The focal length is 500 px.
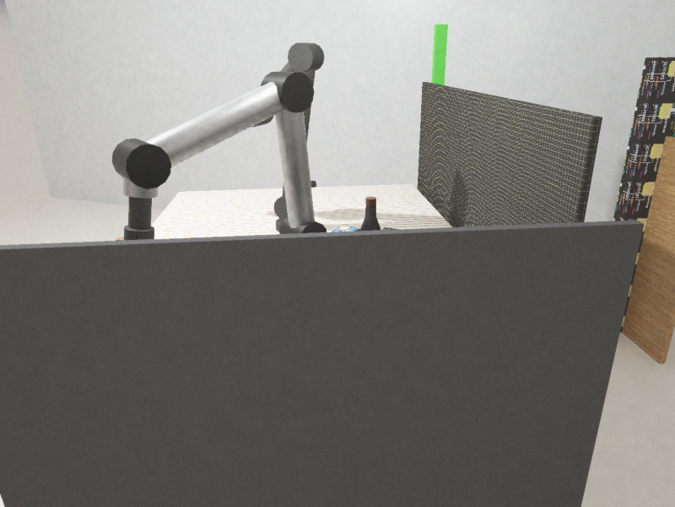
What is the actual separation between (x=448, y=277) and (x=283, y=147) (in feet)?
2.07

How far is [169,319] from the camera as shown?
83.2 centimetres

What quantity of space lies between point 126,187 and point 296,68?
0.75 m

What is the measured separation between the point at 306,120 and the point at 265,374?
1.03 m

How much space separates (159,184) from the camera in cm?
108.1

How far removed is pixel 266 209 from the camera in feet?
6.91

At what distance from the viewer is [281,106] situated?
4.019 feet

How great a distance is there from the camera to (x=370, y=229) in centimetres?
138.8

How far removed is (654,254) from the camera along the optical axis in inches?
97.16

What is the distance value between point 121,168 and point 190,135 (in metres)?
0.16

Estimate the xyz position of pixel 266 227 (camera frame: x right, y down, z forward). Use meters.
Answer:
(-0.267, -0.096, 1.879)

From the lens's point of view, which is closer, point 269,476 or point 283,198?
point 269,476

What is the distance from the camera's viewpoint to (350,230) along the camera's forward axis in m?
1.56

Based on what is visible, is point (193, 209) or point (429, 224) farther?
point (193, 209)

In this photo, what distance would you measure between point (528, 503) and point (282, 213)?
1162mm

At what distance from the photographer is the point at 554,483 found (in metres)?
1.04

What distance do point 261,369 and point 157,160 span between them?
50.5cm

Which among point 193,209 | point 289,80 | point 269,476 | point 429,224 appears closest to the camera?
point 269,476

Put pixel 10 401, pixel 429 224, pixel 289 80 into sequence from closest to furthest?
pixel 10 401 → pixel 289 80 → pixel 429 224

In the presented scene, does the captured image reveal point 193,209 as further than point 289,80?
Yes

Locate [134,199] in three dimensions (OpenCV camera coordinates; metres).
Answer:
(-0.441, -0.116, 1.092)

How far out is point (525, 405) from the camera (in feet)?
3.15

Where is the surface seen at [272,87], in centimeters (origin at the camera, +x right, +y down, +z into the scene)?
(-15.8, -40.0, 121.0)
